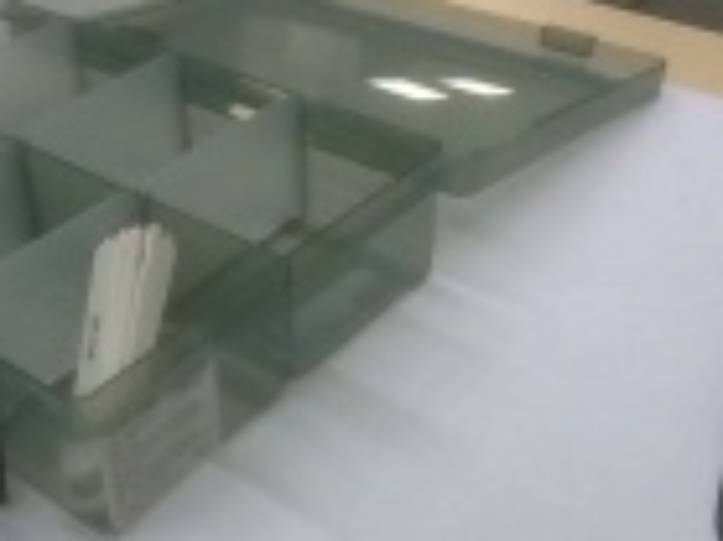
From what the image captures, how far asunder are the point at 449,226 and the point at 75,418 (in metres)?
0.159

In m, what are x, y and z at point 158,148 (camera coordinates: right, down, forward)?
(-0.063, -0.038, 0.346)

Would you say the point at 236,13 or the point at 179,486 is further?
the point at 236,13

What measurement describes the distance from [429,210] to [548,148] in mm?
64

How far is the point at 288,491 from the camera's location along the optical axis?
259mm

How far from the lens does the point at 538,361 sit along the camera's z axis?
0.980ft

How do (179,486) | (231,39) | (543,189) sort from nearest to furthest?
(179,486) → (543,189) → (231,39)

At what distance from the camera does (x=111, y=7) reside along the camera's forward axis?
44.6cm

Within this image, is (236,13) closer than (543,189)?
No

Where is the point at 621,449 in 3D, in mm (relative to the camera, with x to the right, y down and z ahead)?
(60, 42, 273)

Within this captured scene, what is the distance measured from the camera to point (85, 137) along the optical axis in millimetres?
324

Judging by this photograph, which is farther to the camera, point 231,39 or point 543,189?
point 231,39

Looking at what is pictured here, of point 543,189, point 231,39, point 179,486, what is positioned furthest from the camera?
point 231,39

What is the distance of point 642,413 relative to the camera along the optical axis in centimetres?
28.3

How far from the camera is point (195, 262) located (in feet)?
0.883

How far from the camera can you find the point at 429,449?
27.1cm

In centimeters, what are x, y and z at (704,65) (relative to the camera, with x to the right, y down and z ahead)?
(13.9, -8.4, 48.3)

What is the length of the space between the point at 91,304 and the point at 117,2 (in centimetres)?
22.3

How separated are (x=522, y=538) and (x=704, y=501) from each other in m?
0.043

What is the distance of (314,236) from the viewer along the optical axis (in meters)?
0.262

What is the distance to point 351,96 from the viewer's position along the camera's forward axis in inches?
15.87

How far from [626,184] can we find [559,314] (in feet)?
0.239

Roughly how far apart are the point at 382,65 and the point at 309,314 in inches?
6.56
